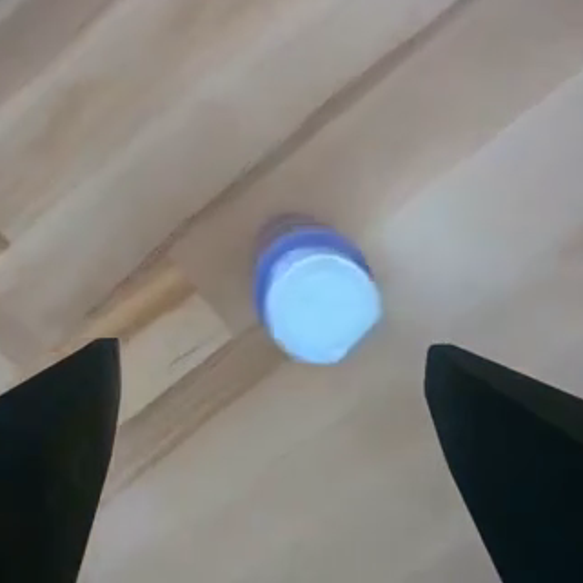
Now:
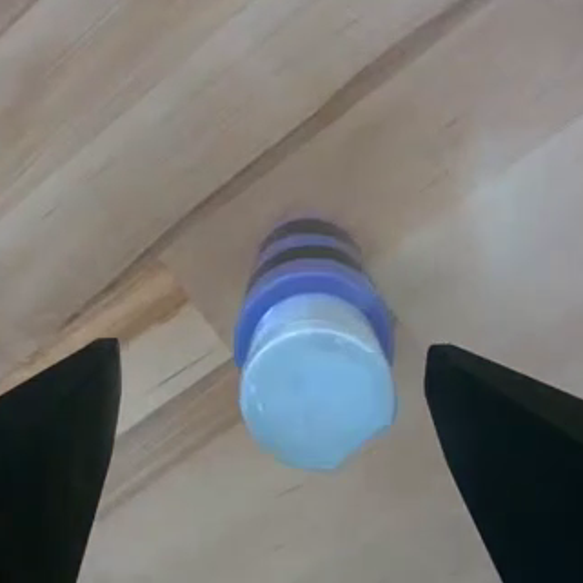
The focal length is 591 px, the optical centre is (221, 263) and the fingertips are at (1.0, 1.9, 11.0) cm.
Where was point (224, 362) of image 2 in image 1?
[228, 340]
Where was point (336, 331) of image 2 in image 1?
[337, 259]
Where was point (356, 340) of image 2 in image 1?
[352, 266]
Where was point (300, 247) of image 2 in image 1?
[292, 234]
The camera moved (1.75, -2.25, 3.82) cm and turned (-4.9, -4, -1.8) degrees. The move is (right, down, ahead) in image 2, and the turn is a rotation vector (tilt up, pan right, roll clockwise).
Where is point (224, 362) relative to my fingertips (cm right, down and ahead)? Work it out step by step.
Match in image 1: (228, 340)
Lens distortion: small
With the camera's turn undone = (228, 340) rotated by (4.9, 4, 1.8) degrees = (268, 290)
Parallax in y = 290 - 362 = -72 px
Pixels from centre = 290 - 263 = 27 px
Depth = (focal length * move down - pixels from centre * move ahead) / parallax = (591 * (-2.25) - 27 * 3.82) / (-72) = (-1329.75 - 103.14) / (-72) = -1432.89 / (-72) = 19.9 cm
Right of the camera = (x - centre x) * depth / focal length = (224 - 221) * 19.9 / 591 = 0.1 cm
Down from the camera = (y - centre y) * depth / focal length = (362 - 263) * 19.9 / 591 = 3.3 cm
From the fingertips = (right, down, depth) - fingertips = (0.1, 3.3, 19.9) - (1.0, 1.9, 11.0) = (-0.9, 1.4, 8.9) cm
Would the fingertips close on that exact spot? no
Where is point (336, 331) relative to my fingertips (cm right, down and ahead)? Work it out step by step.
Match in image 1: (337, 259)
Lens distortion: small
With the camera's turn undone = (337, 259) rotated by (4.9, 4, 1.8) degrees = (382, 212)
Parallax in y = 212 - 331 = -119 px
Pixels from centre = 212 - 263 = -51 px
Depth = (focal length * move down - pixels from centre * move ahead) / parallax = (591 * (-2.25) - (-51) * 3.82) / (-119) = (-1329.75 - (-194.82)) / (-119) = -1134.93 / (-119) = 9.5 cm
Right of the camera = (x - centre x) * depth / focal length = (336 - 221) * 9.5 / 591 = 1.8 cm
Down from the camera = (y - centre y) * depth / focal length = (331 - 263) * 9.5 / 591 = 1.1 cm
From the fingertips = (right, down, depth) - fingertips = (1.8, 1.1, 9.5) - (1.0, 1.9, 11.0) = (0.8, -0.8, -1.5) cm
Would the fingertips close on that exact spot? maybe
